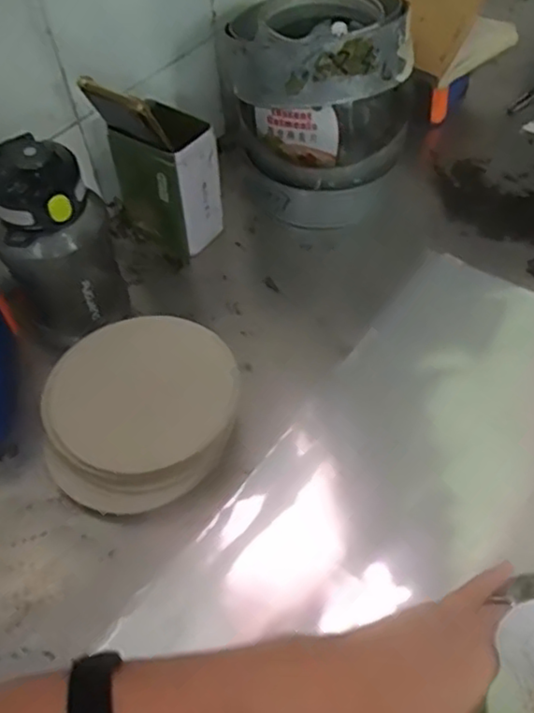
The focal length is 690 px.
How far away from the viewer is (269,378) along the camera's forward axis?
62.4 cm

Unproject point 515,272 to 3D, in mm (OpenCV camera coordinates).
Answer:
(248, -84, 676)

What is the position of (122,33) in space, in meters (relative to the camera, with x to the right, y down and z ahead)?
(-0.150, -0.337, 0.702)

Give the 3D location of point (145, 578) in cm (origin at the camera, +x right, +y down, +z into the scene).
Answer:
(-8.8, 16.0, 51.4)

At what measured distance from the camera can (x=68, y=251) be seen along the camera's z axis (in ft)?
1.849

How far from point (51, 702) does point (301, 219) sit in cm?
51.9

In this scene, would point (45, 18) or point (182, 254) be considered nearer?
point (45, 18)

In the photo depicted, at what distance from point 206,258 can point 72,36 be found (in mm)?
246

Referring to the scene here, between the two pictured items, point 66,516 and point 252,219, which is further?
point 252,219

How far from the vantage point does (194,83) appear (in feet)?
2.492

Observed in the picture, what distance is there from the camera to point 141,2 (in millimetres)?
699

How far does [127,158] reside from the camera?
2.232ft

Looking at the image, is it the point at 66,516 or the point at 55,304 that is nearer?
the point at 66,516

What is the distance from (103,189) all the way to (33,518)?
0.363m

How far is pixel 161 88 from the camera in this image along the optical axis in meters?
0.728

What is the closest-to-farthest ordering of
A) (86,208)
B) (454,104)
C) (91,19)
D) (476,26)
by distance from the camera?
1. (86,208)
2. (91,19)
3. (476,26)
4. (454,104)

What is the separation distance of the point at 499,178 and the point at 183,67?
0.376 metres

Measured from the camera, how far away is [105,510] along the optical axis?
0.539 meters

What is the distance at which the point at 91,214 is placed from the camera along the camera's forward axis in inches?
22.46

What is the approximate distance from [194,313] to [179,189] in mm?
118

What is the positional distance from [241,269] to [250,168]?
5.30 inches

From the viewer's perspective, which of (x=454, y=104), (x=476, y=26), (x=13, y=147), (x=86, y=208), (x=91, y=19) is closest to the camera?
(x=13, y=147)

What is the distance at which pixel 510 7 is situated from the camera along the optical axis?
98.9cm
